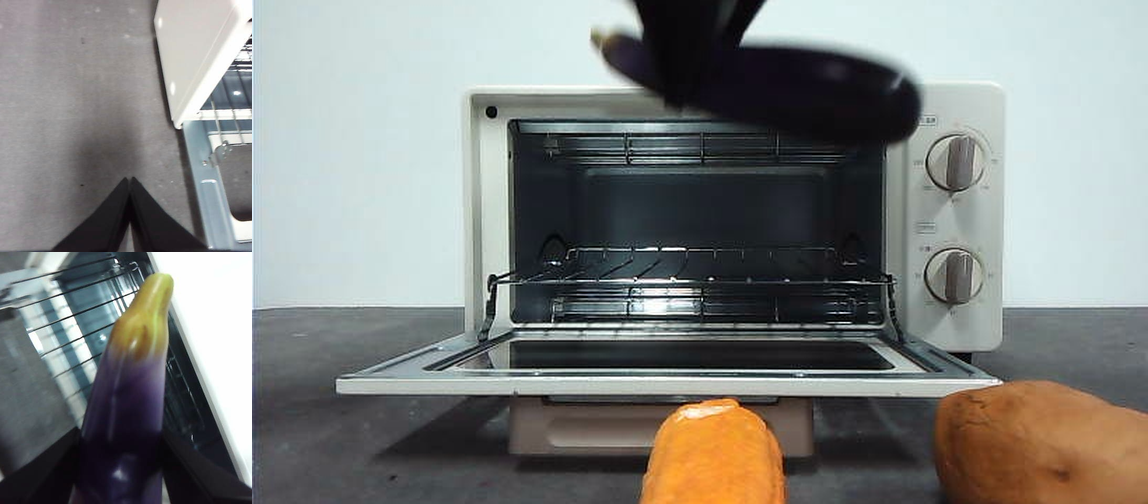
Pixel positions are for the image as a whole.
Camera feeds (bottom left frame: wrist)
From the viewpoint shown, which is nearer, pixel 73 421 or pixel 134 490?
pixel 134 490

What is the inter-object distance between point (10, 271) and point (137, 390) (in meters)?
0.27

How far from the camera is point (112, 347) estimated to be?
9.4 cm

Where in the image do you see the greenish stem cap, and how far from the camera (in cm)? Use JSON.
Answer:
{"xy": [147, 315], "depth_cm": 9.7}

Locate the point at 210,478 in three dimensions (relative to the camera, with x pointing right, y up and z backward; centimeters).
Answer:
(2.6, -3.1, -7.5)

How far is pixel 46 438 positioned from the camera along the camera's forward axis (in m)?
0.28

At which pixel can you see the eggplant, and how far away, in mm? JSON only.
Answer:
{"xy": [126, 425], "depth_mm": 90}

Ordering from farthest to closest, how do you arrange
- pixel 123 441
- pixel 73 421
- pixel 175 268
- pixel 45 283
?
pixel 73 421 > pixel 45 283 > pixel 175 268 > pixel 123 441

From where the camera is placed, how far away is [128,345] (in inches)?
3.58

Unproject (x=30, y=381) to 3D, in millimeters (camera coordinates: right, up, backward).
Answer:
(-113, -5, -278)

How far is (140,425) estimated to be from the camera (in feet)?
0.30

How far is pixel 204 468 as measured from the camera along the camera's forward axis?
8.1 centimetres

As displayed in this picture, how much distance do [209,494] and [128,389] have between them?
1.68 inches

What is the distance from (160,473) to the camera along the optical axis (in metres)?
0.10

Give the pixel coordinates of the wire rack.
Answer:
[72, 341]

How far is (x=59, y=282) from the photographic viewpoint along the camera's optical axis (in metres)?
0.27

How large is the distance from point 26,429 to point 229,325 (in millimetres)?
235

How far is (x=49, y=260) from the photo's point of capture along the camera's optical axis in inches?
9.94

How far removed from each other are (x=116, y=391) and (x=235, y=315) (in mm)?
154

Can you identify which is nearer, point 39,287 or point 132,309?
point 132,309
